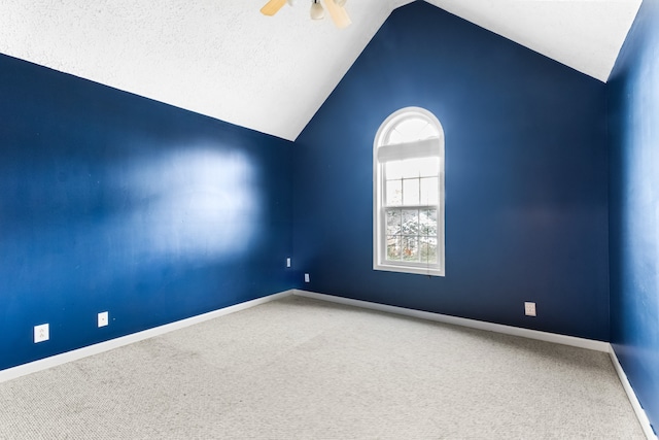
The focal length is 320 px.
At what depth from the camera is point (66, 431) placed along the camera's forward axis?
1.72m

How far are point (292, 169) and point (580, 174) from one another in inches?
133

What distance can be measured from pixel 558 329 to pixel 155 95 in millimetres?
4334

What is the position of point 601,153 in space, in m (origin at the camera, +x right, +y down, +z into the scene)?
(2.27, -0.56, 2.69)

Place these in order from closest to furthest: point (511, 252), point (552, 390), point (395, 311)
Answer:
point (552, 390) < point (511, 252) < point (395, 311)

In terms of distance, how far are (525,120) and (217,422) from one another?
343 cm

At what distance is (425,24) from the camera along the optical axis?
357 cm

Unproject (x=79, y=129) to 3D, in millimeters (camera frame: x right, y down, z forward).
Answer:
(-2064, -749, 2668)

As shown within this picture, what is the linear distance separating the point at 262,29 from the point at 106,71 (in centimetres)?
140

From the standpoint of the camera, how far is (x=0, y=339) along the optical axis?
2266 millimetres

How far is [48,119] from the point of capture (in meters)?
2.51

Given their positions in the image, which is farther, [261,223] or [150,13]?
[261,223]

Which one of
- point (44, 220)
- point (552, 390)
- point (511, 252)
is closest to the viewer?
point (552, 390)

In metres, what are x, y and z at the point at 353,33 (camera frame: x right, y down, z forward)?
(0.28, -2.13, 3.68)

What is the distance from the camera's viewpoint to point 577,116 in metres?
2.78

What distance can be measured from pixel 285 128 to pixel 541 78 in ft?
9.72

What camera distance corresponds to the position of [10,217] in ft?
7.60

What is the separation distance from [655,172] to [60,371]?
3.89m

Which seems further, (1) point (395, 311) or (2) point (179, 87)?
(1) point (395, 311)

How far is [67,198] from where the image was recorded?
2590 millimetres

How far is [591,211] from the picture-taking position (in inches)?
107

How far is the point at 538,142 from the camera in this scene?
2.95m

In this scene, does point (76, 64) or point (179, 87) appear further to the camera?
point (179, 87)
